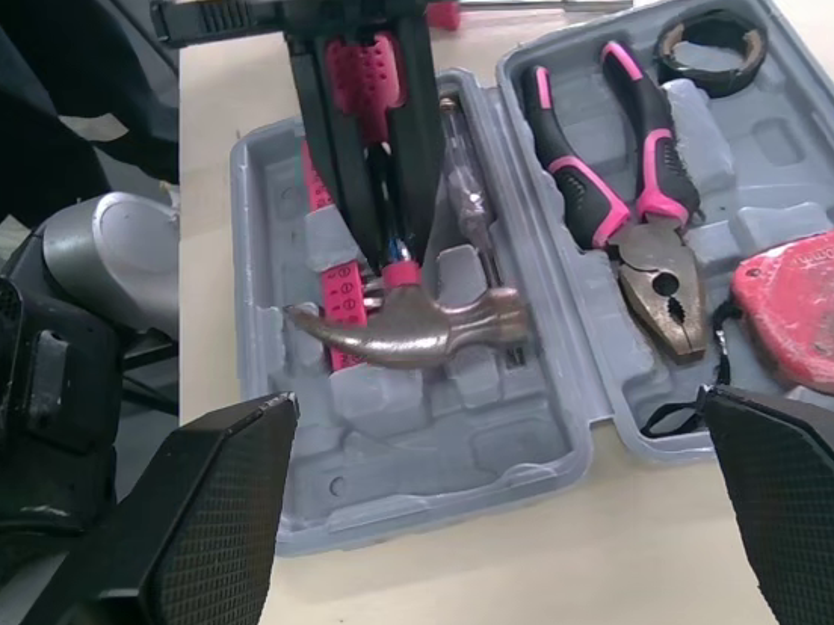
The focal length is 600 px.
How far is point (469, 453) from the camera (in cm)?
20.7
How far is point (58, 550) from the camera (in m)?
0.300
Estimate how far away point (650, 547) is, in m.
0.198
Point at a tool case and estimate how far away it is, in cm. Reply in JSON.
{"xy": [401, 452], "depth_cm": 21.2}
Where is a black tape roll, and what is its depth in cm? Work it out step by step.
Pixel: (716, 29)
Opposite edges: (660, 35), (760, 66)
Span in pixels = sqrt((760 - 660)^2 + (66 - 35)^2) = 105 px
Physical span: about 4.4 cm
Distance from the camera = focal length * physical span / span in pixels = 600 * 4.4 / 105 = 25.1 cm
